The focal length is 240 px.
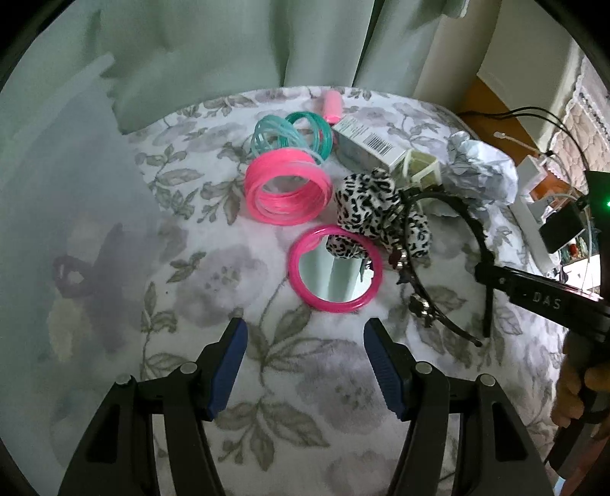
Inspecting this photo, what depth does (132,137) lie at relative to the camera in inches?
10.26

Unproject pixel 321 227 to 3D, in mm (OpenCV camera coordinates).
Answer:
(15, -27, 188)

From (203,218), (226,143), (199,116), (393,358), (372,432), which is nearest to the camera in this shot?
(393,358)

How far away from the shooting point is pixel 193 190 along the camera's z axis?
210mm

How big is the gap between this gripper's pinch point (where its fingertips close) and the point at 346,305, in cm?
4.6

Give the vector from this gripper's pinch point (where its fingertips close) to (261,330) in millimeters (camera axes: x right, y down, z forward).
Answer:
(-29, 14, 27)

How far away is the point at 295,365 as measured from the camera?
5.81 inches

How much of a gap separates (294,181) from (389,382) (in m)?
0.187

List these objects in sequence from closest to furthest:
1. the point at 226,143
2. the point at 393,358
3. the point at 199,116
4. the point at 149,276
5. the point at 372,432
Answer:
1. the point at 393,358
2. the point at 372,432
3. the point at 149,276
4. the point at 226,143
5. the point at 199,116

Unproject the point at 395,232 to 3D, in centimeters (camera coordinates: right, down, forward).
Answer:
(6.5, -2.0, 15.5)

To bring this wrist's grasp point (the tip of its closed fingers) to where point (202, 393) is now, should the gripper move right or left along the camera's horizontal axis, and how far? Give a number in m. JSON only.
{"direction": "left", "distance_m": 0.033}

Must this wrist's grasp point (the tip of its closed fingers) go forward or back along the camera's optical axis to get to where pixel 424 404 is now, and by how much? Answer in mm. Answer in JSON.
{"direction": "back", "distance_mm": 75}

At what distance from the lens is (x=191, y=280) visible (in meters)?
0.172

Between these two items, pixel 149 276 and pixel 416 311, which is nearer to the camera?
pixel 416 311

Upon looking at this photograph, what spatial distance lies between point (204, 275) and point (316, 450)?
0.155 metres

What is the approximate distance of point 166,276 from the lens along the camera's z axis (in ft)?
0.566

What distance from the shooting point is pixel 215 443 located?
11.9 cm

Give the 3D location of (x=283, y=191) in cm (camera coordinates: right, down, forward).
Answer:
(-1.8, -6.4, 20.8)

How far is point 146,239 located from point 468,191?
30.1 cm

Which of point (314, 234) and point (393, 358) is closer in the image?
point (393, 358)

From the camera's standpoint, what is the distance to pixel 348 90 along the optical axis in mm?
291

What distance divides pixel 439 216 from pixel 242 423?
24.6 cm

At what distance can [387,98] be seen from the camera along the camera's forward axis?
12.00 inches

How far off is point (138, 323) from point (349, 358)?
0.168 meters

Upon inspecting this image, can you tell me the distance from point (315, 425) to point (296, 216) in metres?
0.158

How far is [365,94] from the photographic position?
29.8 centimetres

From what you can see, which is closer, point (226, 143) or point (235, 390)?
point (235, 390)
